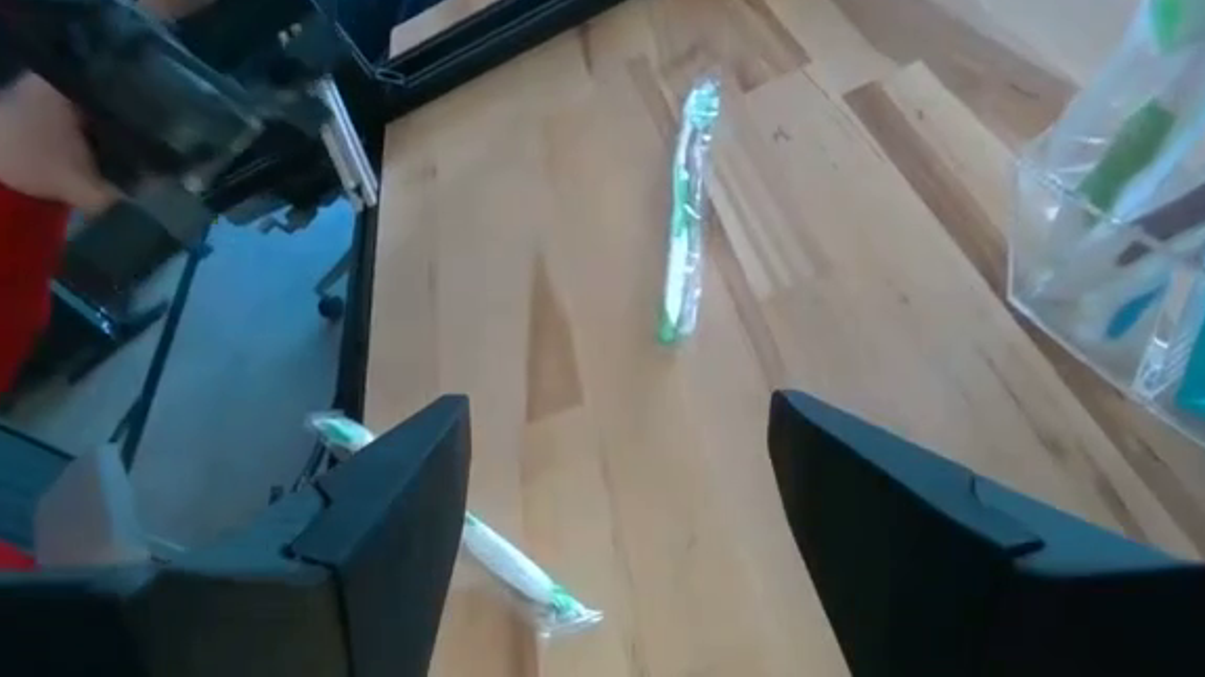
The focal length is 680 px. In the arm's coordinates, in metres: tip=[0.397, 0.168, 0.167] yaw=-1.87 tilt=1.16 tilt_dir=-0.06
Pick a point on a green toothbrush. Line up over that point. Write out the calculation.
Green toothbrush: pixel (682, 237)
Spot straight below the gripper: (846, 662)
Error right in the image: about -0.028 m
Error up in the image: about 0.203 m
Image right, in the arm's axes = (cos(yaw), sin(yaw)) = (cos(-1.87), sin(-1.87)) = (-0.295, -0.956)
Image up, in the arm's axes = (-sin(yaw), cos(yaw)) = (0.956, -0.295)
Move = error right * image right + error up * image up = -0.028 * (-0.295, -0.956) + 0.203 * (0.956, -0.295) = (0.202, -0.033) m
Goal = tip + move = (0.397, 0.168) + (0.202, -0.033) = (0.599, 0.135) m
Length of the move = sqrt(0.202^2 + (-0.033)^2) = 0.205 m
Already lined up (within 0.02 m)? 0.205 >= 0.02, so no
